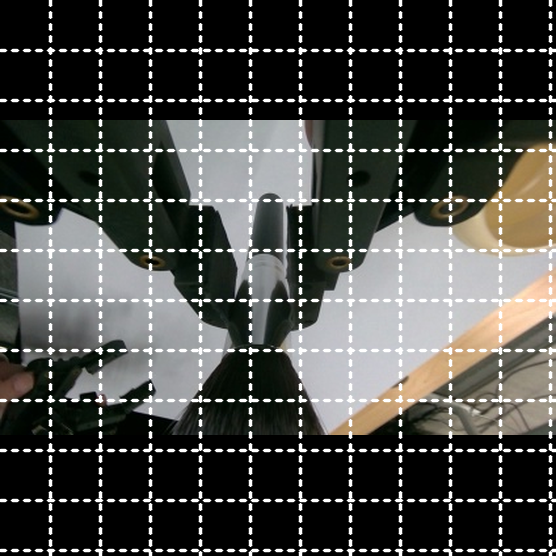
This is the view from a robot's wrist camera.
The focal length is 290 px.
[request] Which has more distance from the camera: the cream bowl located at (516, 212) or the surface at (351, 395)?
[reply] The surface at (351, 395)
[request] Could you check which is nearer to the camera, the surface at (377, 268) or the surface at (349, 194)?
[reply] The surface at (349, 194)
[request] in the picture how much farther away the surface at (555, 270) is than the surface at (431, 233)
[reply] 5.6 cm
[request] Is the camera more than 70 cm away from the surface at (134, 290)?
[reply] No
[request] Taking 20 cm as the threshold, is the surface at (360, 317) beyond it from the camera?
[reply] Yes
